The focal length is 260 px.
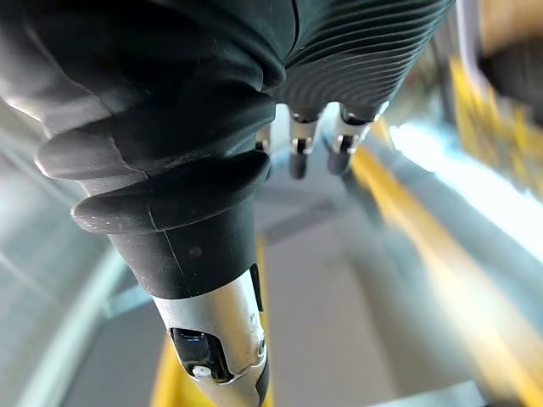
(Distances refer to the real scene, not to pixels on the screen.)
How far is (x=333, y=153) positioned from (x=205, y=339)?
0.472ft

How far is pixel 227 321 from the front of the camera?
0.289 feet

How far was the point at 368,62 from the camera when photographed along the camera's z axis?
0.307 ft

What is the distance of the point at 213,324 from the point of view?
0.283ft

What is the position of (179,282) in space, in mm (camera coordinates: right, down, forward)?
(-26, 21, 77)

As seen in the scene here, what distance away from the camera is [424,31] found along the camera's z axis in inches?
3.33

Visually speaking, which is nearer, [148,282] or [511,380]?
[148,282]

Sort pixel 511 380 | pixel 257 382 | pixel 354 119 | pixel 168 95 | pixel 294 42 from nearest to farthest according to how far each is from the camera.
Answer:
pixel 168 95, pixel 294 42, pixel 257 382, pixel 354 119, pixel 511 380

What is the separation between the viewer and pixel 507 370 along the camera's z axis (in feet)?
1.34

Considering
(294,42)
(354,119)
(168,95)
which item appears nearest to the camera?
(168,95)

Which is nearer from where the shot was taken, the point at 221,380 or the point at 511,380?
the point at 221,380

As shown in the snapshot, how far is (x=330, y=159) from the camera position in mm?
188

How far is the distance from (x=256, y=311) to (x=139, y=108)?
7.8 cm

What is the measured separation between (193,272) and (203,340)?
0.092ft

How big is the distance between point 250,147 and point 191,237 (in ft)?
0.10

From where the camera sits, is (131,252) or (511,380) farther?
(511,380)

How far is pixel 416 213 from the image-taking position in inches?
27.36

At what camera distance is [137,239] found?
69 mm

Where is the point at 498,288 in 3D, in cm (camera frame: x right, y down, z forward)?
(48.0, 15.7, 52.6)

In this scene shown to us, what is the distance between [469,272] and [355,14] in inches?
25.32

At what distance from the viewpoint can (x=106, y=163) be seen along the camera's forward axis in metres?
0.05

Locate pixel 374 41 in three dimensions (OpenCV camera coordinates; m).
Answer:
(0.035, -0.056, 0.083)

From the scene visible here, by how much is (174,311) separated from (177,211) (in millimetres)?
40
